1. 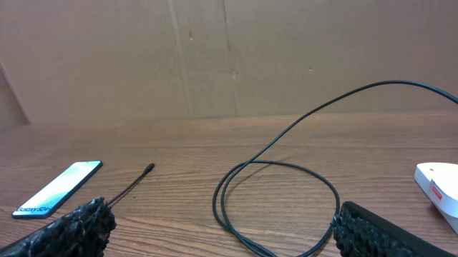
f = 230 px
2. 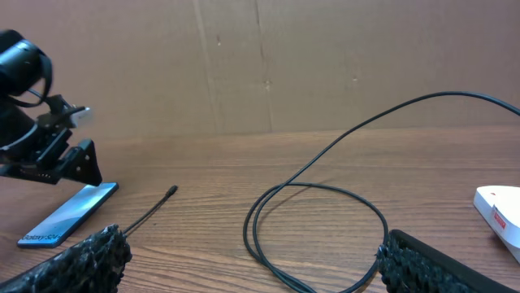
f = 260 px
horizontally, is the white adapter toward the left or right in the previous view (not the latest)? right
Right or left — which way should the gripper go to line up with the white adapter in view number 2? right
